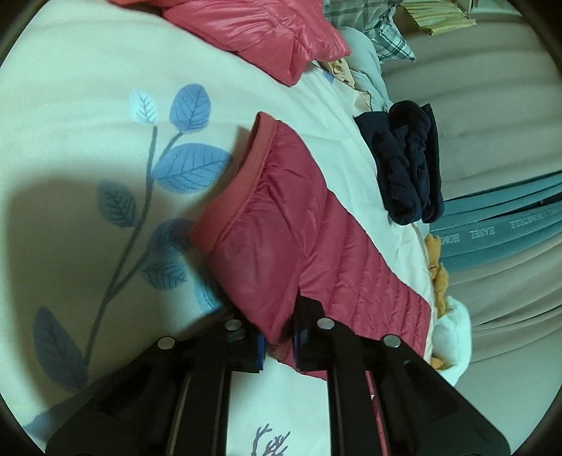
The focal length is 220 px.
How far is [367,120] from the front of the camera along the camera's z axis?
1.348ft

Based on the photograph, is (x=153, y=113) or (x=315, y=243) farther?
(x=315, y=243)

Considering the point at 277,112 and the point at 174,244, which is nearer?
the point at 174,244

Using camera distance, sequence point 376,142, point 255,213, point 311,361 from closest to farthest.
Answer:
point 311,361 < point 255,213 < point 376,142

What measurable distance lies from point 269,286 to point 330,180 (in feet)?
0.541

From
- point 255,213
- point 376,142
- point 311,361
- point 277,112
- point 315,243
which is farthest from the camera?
point 376,142

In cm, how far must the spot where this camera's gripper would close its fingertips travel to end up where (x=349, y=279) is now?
5.3

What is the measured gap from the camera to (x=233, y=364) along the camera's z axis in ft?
0.219

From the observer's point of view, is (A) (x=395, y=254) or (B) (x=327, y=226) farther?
(A) (x=395, y=254)

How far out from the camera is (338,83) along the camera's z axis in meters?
0.369

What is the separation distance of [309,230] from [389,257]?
1.019ft

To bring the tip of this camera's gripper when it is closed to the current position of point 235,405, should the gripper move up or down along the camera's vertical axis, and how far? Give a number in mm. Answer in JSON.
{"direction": "down", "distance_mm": 58}

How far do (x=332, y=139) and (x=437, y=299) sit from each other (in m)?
0.813

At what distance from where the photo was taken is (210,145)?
110 mm

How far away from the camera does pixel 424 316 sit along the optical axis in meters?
0.253

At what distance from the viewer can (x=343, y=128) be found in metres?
0.307

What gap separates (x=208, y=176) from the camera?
0.347ft

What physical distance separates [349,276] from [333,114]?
0.847 ft

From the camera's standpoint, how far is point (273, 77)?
177 mm

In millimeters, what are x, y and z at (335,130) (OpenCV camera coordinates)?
(82, -138, 278)

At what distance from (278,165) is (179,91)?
75 mm

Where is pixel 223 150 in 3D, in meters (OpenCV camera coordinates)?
(-0.032, -0.045, 0.117)

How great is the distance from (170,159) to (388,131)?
18.92 inches

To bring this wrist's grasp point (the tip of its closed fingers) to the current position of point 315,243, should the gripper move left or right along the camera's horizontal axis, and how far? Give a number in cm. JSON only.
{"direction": "right", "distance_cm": 2.2}

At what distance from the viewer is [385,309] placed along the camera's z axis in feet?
0.608

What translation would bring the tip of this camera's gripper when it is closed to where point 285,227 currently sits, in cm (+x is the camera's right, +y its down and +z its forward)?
(0.3, -3.5, -2.8)

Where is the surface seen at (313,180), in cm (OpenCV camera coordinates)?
(2.1, -2.9, 12.8)
